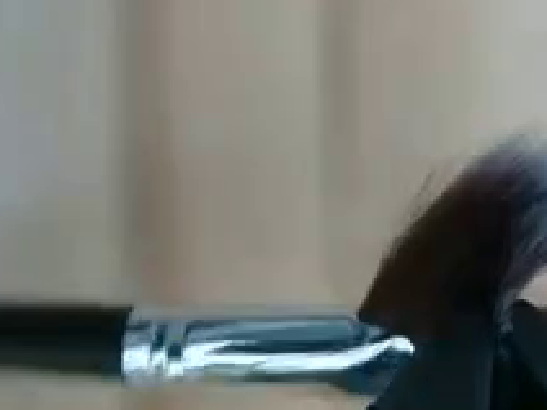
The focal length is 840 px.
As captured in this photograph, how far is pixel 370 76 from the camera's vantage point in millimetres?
192

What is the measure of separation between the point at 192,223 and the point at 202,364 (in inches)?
1.17

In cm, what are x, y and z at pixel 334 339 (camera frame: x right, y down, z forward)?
(1.4, 2.9, 18.4)

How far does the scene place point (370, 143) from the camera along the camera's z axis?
0.628 ft

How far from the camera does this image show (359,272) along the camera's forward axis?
189 mm

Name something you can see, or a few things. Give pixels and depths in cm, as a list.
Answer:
- held brush (163, 344): 17.9 cm

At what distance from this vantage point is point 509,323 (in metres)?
0.093

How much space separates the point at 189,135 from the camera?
184mm

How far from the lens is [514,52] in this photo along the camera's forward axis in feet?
0.654

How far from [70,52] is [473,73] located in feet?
0.294

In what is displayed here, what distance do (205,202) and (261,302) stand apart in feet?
0.081

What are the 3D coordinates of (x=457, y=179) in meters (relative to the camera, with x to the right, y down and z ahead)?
(0.044, -0.006, 0.195)

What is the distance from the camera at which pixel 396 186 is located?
0.631ft

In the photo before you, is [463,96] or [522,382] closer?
[522,382]

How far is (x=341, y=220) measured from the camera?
0.190 meters

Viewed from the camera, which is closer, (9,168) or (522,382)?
(522,382)

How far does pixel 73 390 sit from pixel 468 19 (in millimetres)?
120
